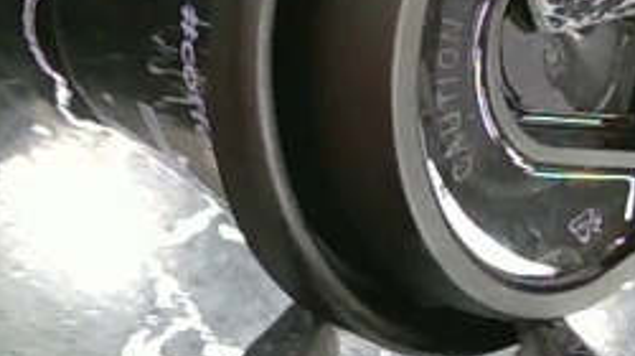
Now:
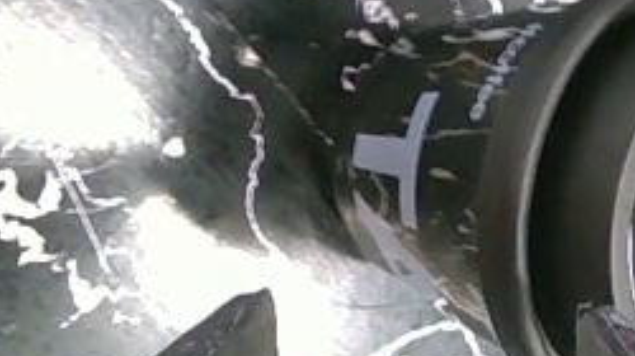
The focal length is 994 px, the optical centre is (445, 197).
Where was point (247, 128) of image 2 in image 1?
out of view
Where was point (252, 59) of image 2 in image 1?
out of view
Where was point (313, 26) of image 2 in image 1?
out of view
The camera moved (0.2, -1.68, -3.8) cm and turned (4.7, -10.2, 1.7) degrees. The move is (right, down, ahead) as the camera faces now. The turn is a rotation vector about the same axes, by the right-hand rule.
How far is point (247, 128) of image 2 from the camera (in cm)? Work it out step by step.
Match in image 1: out of view, so can't triangulate
Depth by eye ≈ 23.0 cm
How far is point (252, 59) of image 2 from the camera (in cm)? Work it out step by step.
Match in image 1: out of view, so can't triangulate
Depth by eye ≈ 22.8 cm
